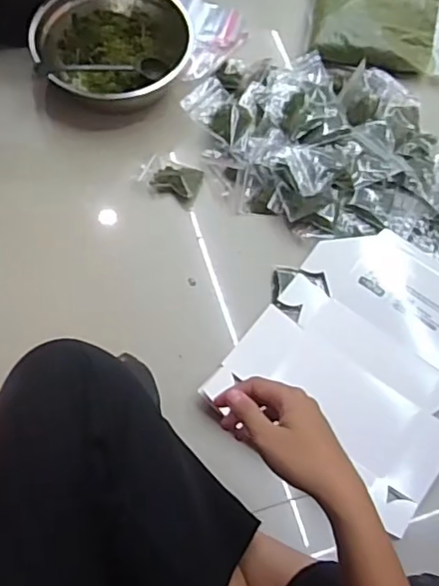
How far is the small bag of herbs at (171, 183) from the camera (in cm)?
81.9
